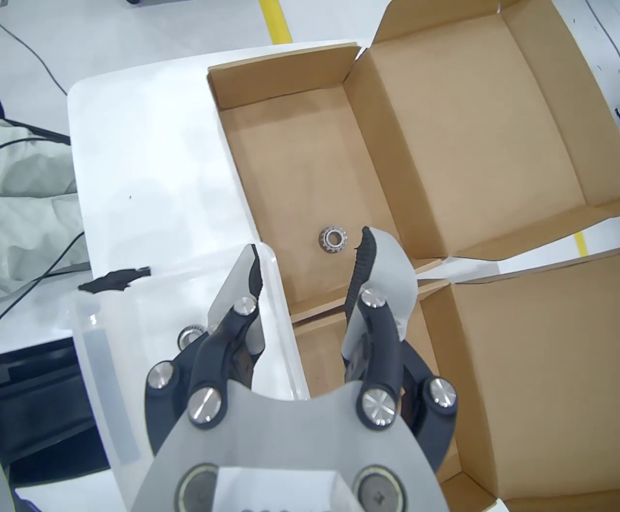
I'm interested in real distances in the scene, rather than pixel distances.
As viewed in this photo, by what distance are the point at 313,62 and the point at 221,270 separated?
12.08 inches

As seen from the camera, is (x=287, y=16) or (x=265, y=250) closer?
(x=265, y=250)

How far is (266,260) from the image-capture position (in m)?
0.232

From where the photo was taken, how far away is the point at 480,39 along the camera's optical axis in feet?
0.928

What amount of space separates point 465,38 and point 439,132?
0.144 m

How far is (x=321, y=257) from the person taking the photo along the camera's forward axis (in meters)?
0.327

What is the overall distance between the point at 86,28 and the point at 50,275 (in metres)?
1.159

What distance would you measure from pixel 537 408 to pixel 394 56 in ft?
1.565

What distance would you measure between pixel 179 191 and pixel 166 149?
0.212 feet

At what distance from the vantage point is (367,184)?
34.7 cm

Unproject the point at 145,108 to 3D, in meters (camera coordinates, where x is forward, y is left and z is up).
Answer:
(0.319, 0.225, 0.198)

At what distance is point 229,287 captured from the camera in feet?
0.323

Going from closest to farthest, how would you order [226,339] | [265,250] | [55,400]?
[226,339] < [265,250] < [55,400]

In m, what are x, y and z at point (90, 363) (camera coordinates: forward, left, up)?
(0.199, 0.193, -0.107)

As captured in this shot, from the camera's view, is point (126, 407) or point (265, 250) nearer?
point (265, 250)

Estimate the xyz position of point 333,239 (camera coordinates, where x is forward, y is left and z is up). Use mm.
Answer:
(327, -44, 11)

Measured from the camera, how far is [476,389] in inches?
10.68

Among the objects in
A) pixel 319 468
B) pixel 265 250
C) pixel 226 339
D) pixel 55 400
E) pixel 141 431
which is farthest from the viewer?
pixel 55 400

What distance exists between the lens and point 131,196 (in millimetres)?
306

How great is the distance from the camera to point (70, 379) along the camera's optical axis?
20.03 inches

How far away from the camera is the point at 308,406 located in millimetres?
58

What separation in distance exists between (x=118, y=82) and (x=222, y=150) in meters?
0.184

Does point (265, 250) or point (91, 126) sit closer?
point (265, 250)
